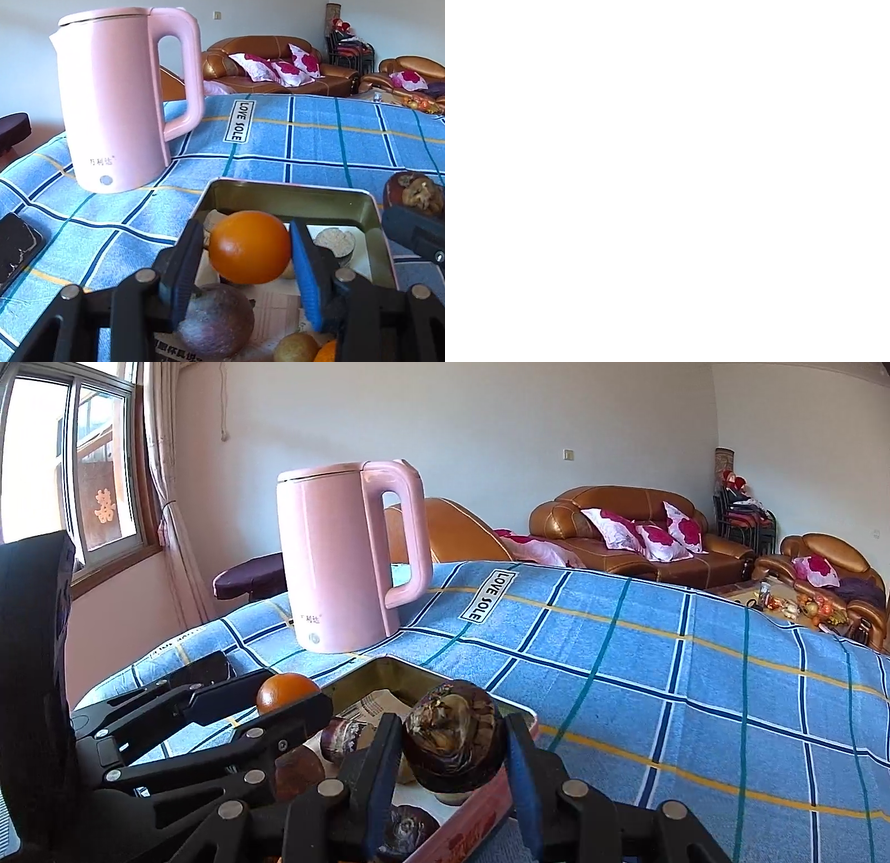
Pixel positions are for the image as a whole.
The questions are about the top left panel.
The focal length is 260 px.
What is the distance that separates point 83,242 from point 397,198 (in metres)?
0.258

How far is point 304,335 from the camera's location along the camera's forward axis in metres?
0.137

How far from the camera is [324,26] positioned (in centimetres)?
356.2

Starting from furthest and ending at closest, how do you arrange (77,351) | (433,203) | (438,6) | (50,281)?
(438,6) > (50,281) > (433,203) > (77,351)

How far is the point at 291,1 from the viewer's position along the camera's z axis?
288.7 cm

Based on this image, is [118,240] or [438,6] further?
[438,6]

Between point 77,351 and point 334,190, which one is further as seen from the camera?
point 334,190

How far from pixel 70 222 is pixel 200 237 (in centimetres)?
21.4

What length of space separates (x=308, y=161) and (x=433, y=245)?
0.261 meters

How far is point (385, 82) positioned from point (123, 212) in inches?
134.20

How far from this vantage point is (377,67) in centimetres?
331.0

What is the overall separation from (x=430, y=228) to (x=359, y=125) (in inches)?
12.89

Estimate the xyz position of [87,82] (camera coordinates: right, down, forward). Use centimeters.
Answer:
(-15.0, -10.3, 24.1)

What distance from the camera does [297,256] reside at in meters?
0.102

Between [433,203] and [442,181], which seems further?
[442,181]

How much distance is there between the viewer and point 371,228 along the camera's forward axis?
195 mm

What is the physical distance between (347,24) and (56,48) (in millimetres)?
4353

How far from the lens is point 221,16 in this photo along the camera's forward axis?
93.23 inches

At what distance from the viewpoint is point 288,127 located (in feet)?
1.232

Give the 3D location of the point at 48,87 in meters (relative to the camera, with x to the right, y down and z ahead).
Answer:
(-1.383, -0.683, 1.601)

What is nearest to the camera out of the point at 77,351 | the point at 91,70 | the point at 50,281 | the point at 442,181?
the point at 77,351

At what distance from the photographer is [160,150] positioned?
1.089 feet

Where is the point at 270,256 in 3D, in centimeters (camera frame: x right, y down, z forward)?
(2.0, 3.2, 10.6)
